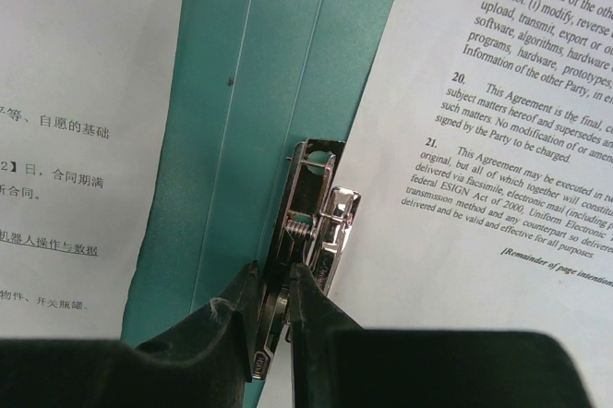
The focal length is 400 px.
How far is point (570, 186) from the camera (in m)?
0.142
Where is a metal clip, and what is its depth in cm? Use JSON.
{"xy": [318, 207], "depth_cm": 13.8}
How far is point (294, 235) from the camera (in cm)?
14.2
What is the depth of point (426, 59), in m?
0.125
